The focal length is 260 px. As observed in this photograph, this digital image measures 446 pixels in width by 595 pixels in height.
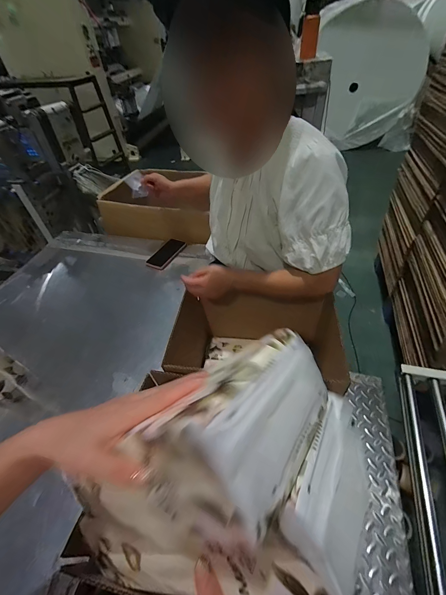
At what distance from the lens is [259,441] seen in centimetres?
17.7

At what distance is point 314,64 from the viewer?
1364 mm

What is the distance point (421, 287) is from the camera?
118.0 centimetres

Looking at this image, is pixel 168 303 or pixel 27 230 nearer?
pixel 168 303

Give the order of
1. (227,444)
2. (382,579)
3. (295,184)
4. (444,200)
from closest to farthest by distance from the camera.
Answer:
(227,444), (295,184), (382,579), (444,200)

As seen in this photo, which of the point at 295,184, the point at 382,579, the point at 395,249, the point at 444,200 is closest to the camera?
the point at 295,184

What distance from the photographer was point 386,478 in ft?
2.365

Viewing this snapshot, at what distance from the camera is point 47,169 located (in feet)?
4.341

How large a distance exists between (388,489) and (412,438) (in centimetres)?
15.5

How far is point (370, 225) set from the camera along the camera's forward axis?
198.6cm

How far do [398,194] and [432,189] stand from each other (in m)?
0.375

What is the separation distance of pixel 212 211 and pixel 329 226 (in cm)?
30.4

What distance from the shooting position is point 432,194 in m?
1.157

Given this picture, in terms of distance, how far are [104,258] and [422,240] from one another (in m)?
1.381

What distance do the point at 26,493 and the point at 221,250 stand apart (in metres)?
0.644

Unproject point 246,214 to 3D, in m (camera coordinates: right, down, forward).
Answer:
(0.055, -0.192, 0.612)

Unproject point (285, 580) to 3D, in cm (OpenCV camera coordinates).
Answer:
(4.6, 21.1, 19.7)

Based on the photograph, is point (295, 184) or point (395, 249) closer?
point (295, 184)

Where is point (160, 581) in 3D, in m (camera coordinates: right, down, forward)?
(-0.070, 0.318, 0.295)

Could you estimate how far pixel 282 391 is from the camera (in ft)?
0.709

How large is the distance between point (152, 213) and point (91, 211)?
35.11 inches

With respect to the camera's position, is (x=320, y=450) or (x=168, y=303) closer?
(x=320, y=450)

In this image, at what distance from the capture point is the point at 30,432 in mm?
241
